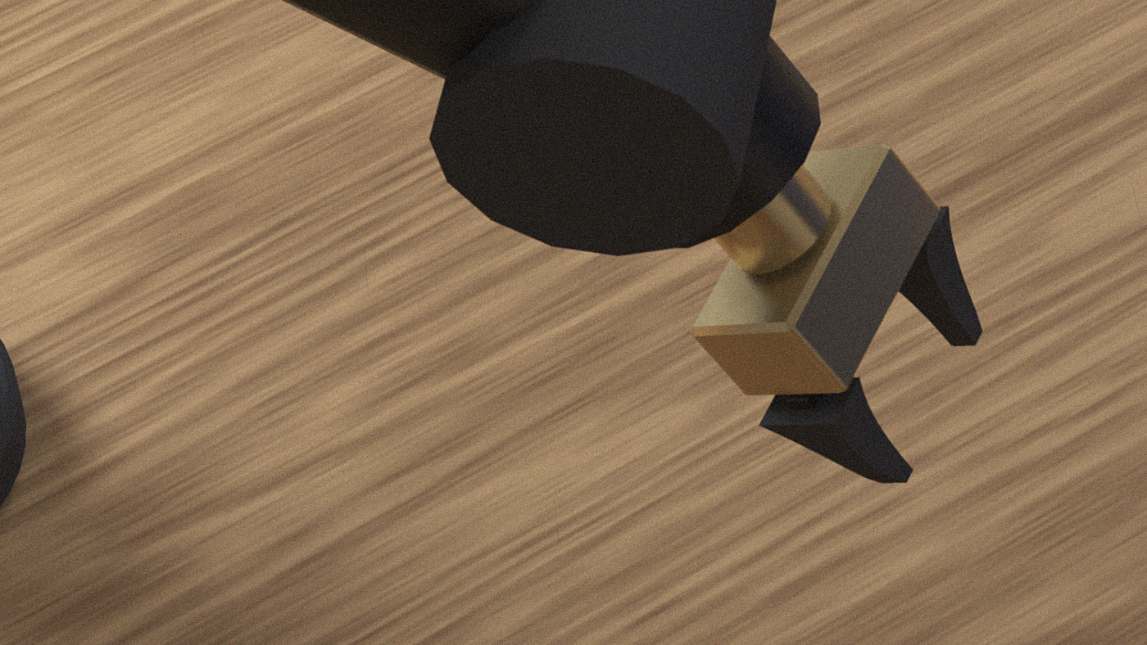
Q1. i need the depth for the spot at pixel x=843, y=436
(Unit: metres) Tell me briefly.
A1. Its depth is about 1.23 m.

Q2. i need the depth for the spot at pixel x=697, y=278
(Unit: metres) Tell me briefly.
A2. Its depth is about 1.52 m.

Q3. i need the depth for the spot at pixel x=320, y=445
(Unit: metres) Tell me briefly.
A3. Its depth is about 1.47 m.

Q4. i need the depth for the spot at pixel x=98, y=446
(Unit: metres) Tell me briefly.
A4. Its depth is about 1.47 m.

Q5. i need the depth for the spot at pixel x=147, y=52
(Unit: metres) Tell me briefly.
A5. Its depth is about 1.60 m.

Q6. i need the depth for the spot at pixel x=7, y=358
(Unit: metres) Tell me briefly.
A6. Its depth is about 1.46 m.

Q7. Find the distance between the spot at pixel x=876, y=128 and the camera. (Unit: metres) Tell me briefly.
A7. I'd say 1.57 m.

